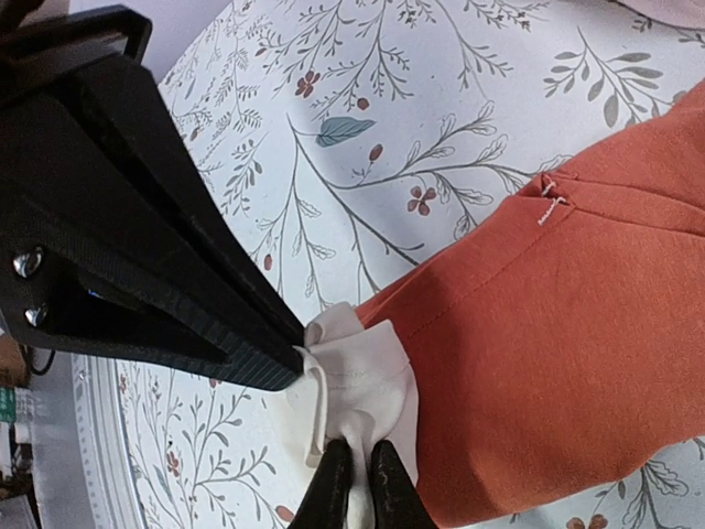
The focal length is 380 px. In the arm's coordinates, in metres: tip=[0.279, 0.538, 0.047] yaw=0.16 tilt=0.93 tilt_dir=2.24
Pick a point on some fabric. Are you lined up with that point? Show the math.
Fabric: pixel (356, 396)
Where the gripper would land if lowered vertically: (408, 439)
Gap right in the image ~ 0.004 m
Gap up in the image ~ 0.017 m
Image right, in the arm's axes = (cos(yaw), sin(yaw)) = (cos(0.16), sin(0.16)) = (0.987, 0.159)
Image up, in the arm's axes = (-sin(yaw), cos(yaw)) = (-0.159, 0.987)
Move = gap right * image right + gap up * image up = 0.004 * (0.987, 0.159) + 0.017 * (-0.159, 0.987) = (0.001, 0.017) m
Goal = tip + move = (0.279, 0.538) + (0.001, 0.017) = (0.280, 0.555) m
Length of the move = sqrt(0.001**2 + 0.017**2) = 0.017 m
Lined up (within 0.02 m)? 0.017 < 0.02, so yes
